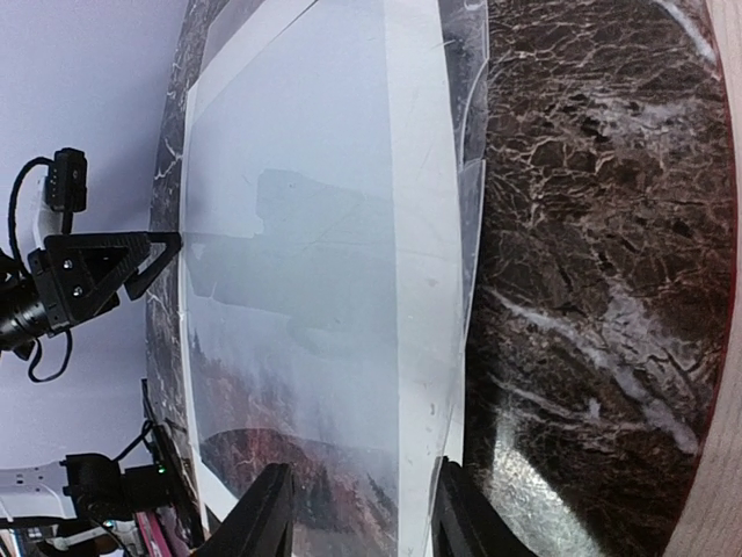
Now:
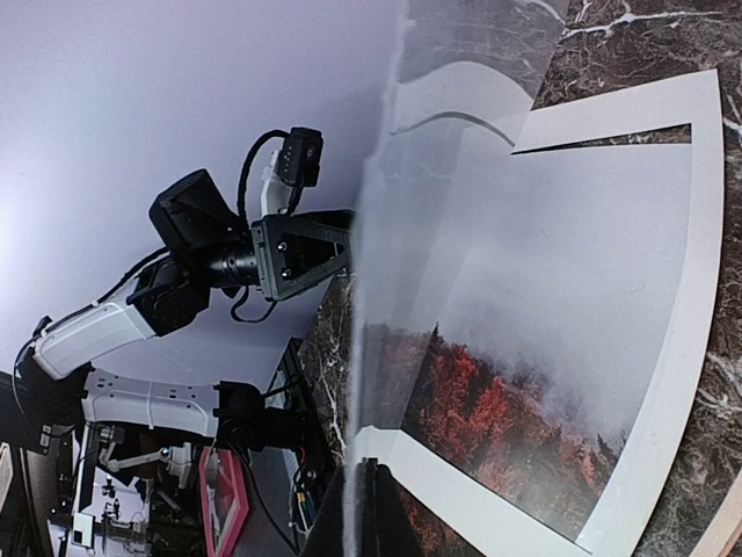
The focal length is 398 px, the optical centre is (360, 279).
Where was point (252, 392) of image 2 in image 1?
[100, 461]
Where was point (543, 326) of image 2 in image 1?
[268, 314]
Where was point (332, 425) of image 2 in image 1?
[183, 473]
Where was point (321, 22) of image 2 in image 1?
[51, 39]
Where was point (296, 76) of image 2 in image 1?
[39, 106]
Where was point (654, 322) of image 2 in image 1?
[391, 263]
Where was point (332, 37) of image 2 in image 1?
[66, 51]
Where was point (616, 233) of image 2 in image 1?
[314, 138]
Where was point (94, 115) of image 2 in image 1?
out of view
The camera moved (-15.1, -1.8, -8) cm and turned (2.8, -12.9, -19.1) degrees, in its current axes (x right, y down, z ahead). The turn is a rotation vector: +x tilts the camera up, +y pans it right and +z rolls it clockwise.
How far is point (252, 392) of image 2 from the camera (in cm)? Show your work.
Match in image 1: (100, 461)
Lens distortion: too large to triangulate
Depth by eye ≈ 54.9 cm
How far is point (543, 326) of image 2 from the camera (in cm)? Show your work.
Match in image 1: (268, 314)
Lens distortion: too large to triangulate
Depth by eye ≈ 28.8 cm
